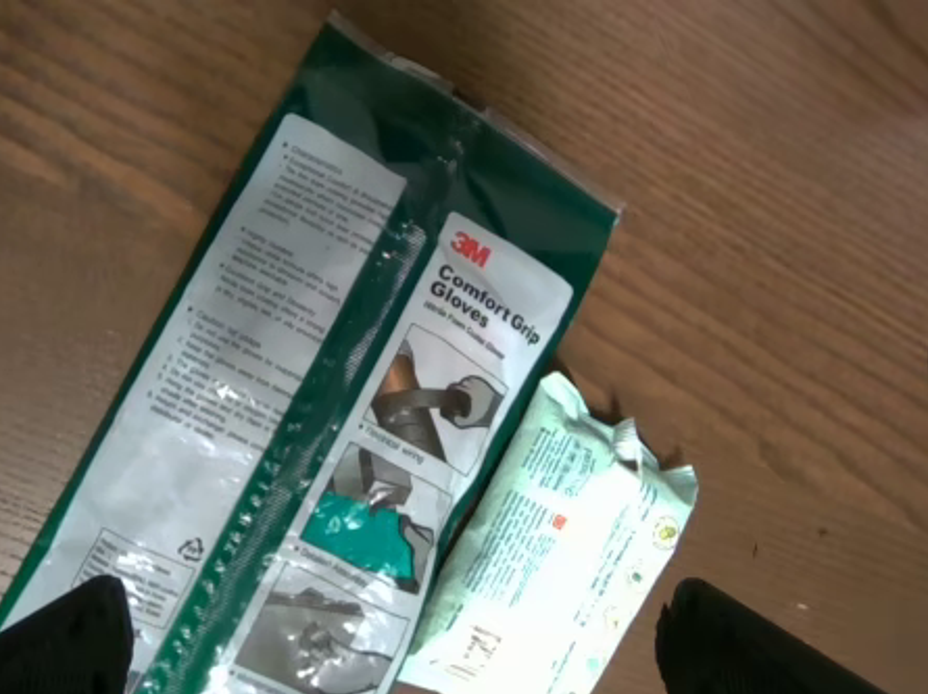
Q: Estimate the camera's range to the green packet near <309, 424>. Report lengths in meters. Just the number.
A: 0.239
Q: what sideways move puts the gripper in line with the green packet near <309, 424>, in meters? Just the number. Positive means right.
A: -0.028
